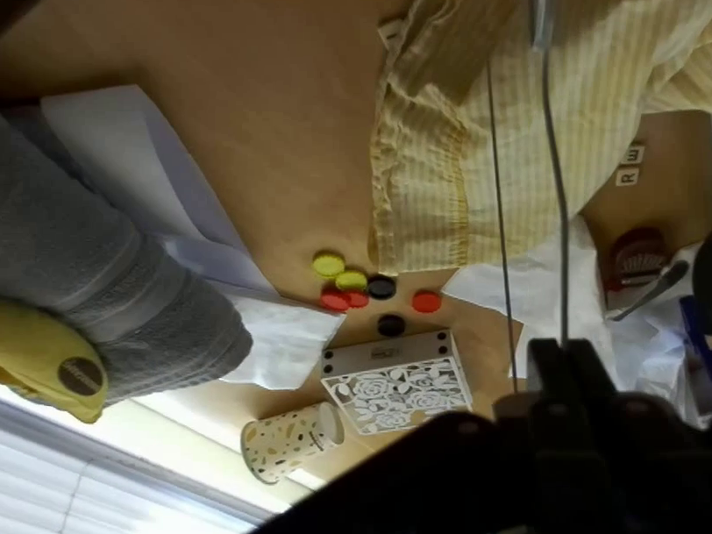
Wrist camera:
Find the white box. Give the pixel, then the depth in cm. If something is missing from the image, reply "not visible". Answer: (400, 386), 74.4cm
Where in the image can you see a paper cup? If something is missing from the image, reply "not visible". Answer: (291, 439)
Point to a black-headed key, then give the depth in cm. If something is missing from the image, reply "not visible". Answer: not visible
